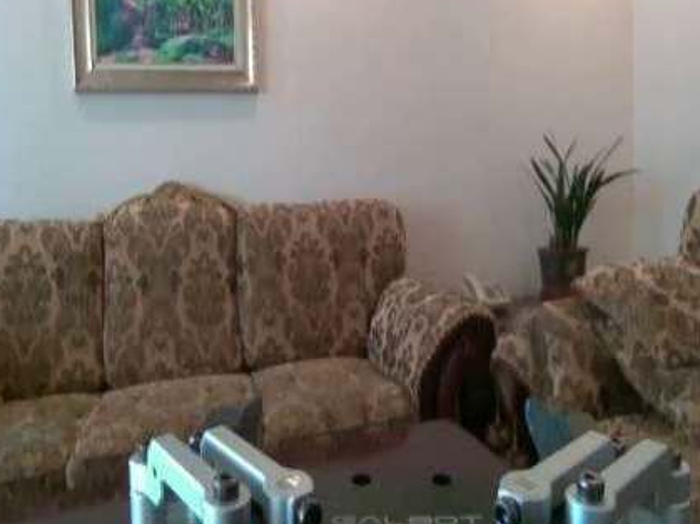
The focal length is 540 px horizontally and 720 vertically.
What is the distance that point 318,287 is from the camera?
2370 mm

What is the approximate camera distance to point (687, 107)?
9.324 feet

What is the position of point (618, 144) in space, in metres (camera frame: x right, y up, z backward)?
(1.601, 0.527, -3.180)

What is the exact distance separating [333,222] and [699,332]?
1.43 m

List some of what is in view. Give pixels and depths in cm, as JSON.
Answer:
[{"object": "sofa", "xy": [141, 327], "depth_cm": 220.3}]

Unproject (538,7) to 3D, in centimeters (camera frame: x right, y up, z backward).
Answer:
(105.8, 107.3, -298.5)

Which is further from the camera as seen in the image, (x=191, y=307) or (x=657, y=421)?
(x=191, y=307)

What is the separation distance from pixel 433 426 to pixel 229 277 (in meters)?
1.15

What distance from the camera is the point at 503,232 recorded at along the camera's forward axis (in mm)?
3003

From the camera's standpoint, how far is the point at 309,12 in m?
2.66

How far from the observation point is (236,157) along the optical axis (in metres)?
2.61

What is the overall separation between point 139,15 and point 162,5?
0.11 metres

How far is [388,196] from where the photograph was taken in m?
2.81

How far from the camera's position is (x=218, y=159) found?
2.58 meters

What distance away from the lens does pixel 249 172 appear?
262.7cm

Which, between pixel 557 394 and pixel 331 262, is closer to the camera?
pixel 557 394

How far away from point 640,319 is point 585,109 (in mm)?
1799

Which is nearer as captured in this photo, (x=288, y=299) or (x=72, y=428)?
(x=72, y=428)
